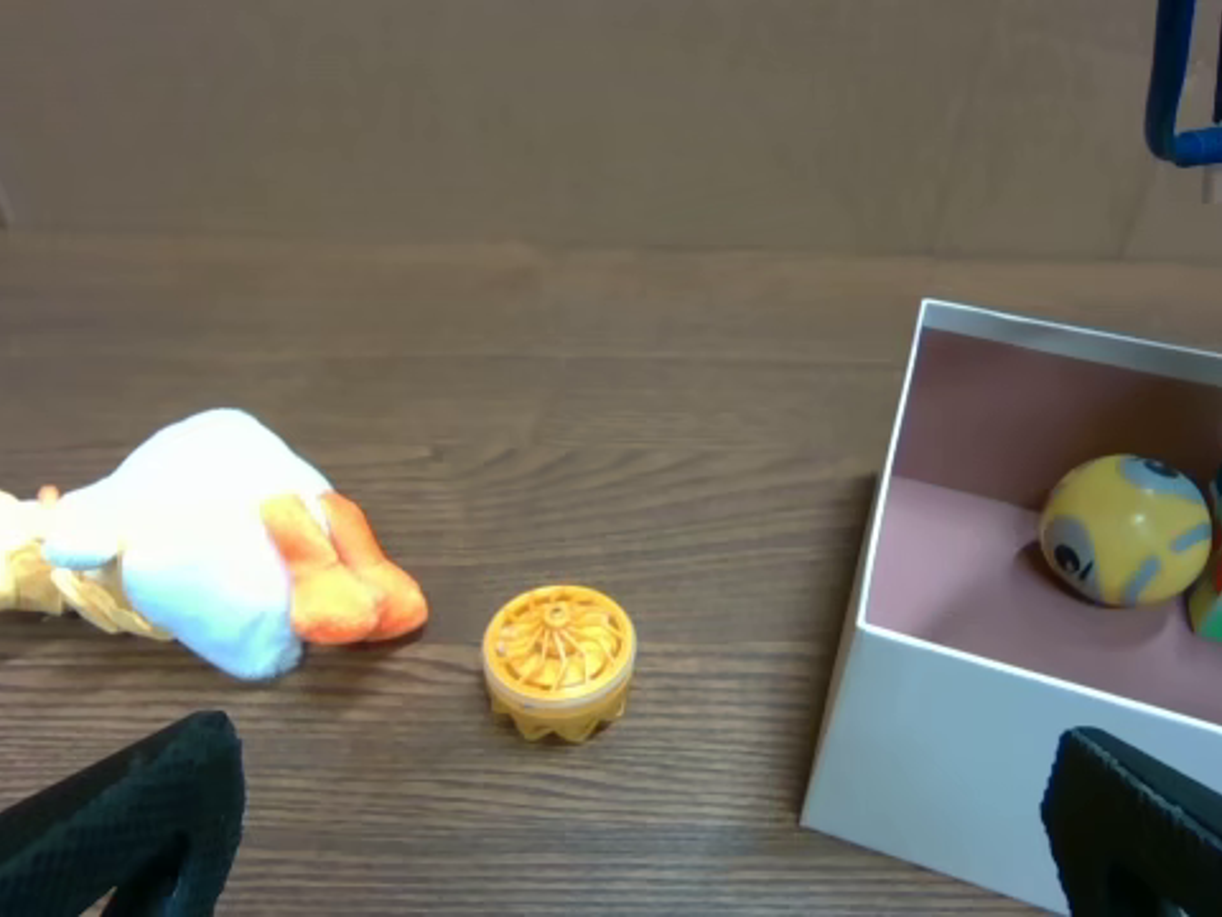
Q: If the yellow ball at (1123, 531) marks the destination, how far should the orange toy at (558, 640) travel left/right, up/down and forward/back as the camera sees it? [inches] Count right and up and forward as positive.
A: 8.0, 1.4, 1.0
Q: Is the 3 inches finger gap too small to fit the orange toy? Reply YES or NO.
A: NO
